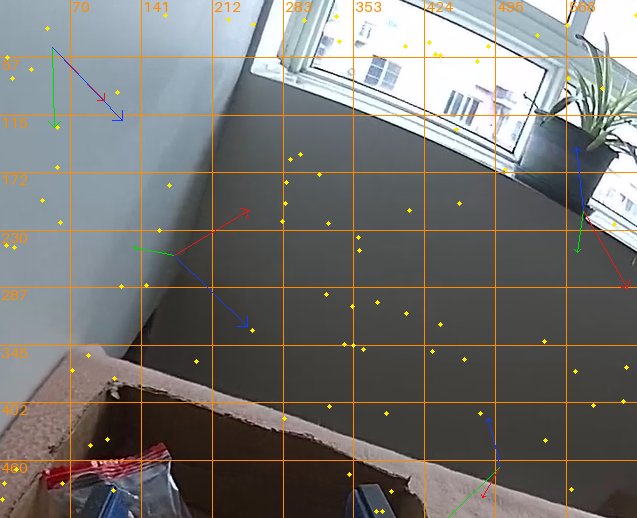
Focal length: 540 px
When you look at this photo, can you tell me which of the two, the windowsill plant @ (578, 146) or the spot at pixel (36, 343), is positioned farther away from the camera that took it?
Looking at the windowsill plant @ (578, 146) and the spot at pixel (36, 343), the one further back is the windowsill plant @ (578, 146).
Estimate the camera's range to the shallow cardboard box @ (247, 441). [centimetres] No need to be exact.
The camera sees the shallow cardboard box @ (247, 441) at a depth of 25 cm.
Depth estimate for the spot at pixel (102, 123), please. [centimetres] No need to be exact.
Relative to the camera, the spot at pixel (102, 123) sits at a depth of 29 cm.
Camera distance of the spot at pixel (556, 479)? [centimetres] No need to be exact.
The picture puts the spot at pixel (556, 479) at a depth of 93 cm.
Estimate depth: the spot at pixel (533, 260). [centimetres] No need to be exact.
The spot at pixel (533, 260) has a depth from the camera of 79 cm.
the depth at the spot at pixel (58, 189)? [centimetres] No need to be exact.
The distance from the camera to the spot at pixel (58, 189) comes out to 26 cm.
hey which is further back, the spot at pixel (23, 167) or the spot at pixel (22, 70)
In terms of distance to the camera, between the spot at pixel (23, 167) and the spot at pixel (22, 70) the larger belongs to the spot at pixel (23, 167).
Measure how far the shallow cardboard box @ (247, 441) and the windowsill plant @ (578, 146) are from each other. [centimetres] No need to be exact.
The distance separating the shallow cardboard box @ (247, 441) and the windowsill plant @ (578, 146) is roughly 70 cm.
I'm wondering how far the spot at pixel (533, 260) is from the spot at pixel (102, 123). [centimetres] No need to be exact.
The vector from the spot at pixel (102, 123) to the spot at pixel (533, 260) has a length of 68 cm.
